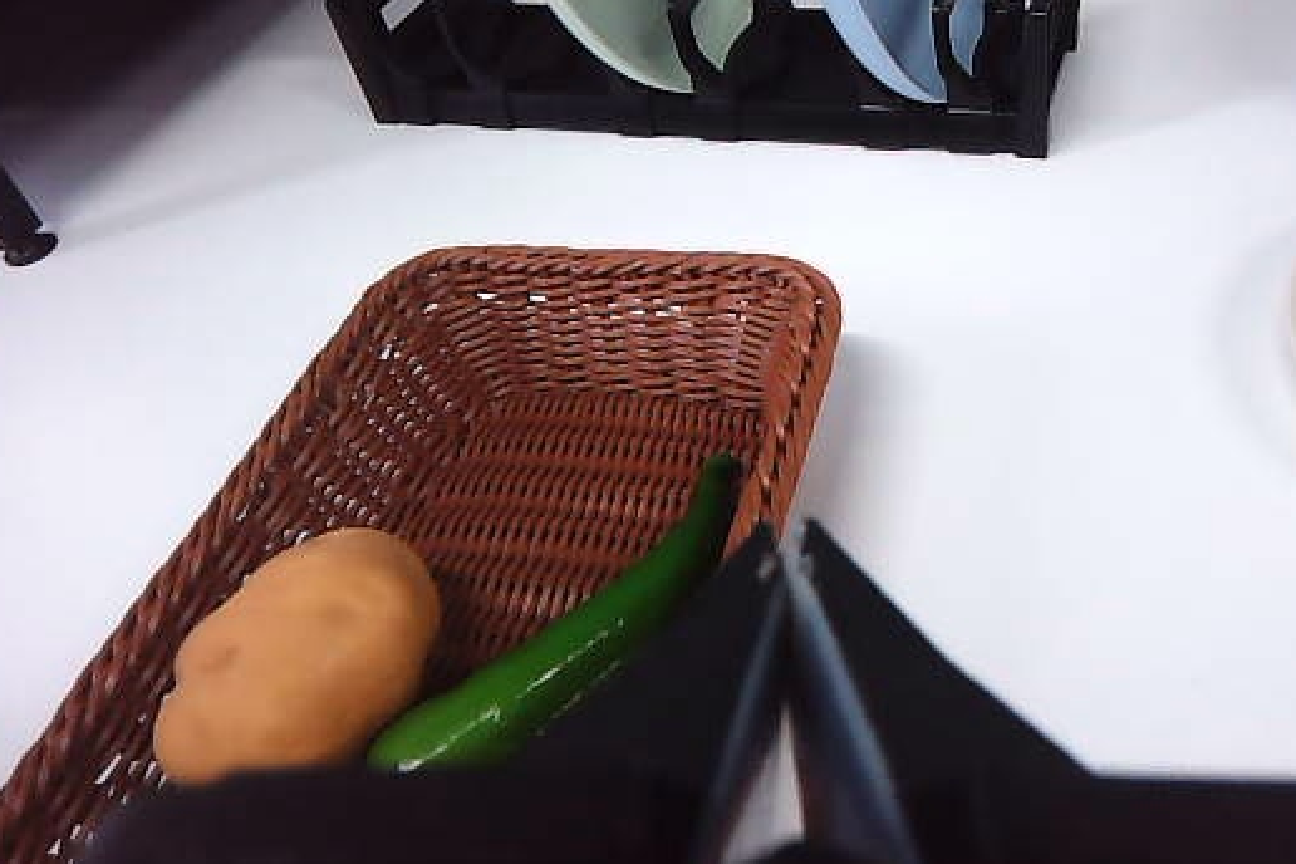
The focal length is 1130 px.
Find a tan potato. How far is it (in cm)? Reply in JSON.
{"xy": [307, 661], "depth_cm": 33.2}
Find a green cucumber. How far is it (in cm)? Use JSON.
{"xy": [513, 694], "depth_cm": 33.9}
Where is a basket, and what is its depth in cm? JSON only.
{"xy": [513, 410], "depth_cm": 48.5}
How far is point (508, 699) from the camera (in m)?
0.34
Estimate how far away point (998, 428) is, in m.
0.46
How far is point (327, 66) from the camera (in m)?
0.80
